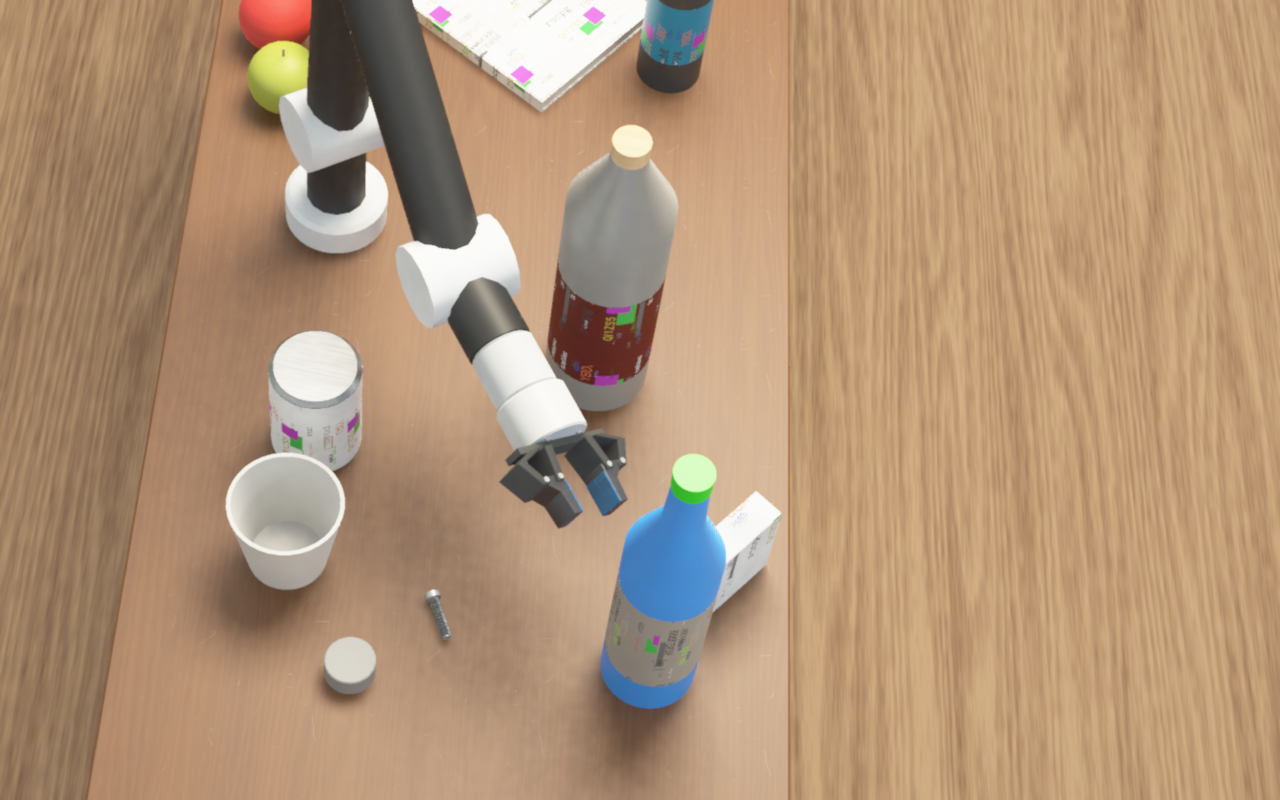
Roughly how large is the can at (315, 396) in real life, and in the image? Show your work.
Real size ≈ 10.5 cm
Endpoints: (315, 330), (315, 458)
Apparent size = 458 - 330 = 128 px
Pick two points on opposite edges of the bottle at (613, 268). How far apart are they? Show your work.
Real size ≈ 8.5 cm
Endpoints: (558, 261), (665, 275)
Apparent size = sqrt((665 - 558)^2 + (275 - 261)^2) = 108 px
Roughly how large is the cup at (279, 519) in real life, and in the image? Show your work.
Real size ≈ 10.3 cm
Endpoints: (259, 579), (302, 455)
Apparent size = sqrt((302 - 259)^2 + (579 - 455)^2) = 131 px
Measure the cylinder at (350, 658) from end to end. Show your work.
Real size ≈ 4.4 cm
Endpoints: (350, 637), (350, 693)
Apparent size = 693 - 637 = 56 px
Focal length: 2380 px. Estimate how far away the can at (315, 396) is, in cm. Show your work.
Depth = focal length * real size / apparent size = 2380 * 10.5 / 128 = 195.2 cm
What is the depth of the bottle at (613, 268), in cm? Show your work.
Depth = focal length * real size / apparent size = 2380 * 8.5 / 108 = 187.3 cm
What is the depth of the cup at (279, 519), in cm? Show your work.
Depth = focal length * real size / apparent size = 2380 * 10.3 / 131 = 187.1 cm
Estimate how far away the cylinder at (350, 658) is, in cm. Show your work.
Depth = focal length * real size / apparent size = 2380 * 4.4 / 56 = 187.0 cm
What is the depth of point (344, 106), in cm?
192.5
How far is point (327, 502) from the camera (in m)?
1.883
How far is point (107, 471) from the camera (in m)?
2.896
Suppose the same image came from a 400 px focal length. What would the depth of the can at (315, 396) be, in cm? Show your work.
Depth = focal length * real size / apparent size = 400 * 10.5 / 128 = 32.8 cm
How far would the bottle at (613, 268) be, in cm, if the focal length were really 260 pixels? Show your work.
Depth = focal length * real size / apparent size = 260 * 8.5 / 108 = 20.5 cm
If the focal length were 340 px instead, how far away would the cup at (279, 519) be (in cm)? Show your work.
Depth = focal length * real size / apparent size = 340 * 10.3 / 131 = 26.7 cm
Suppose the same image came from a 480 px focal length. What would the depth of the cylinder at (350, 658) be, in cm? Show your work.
Depth = focal length * real size / apparent size = 480 * 4.4 / 56 = 37.7 cm
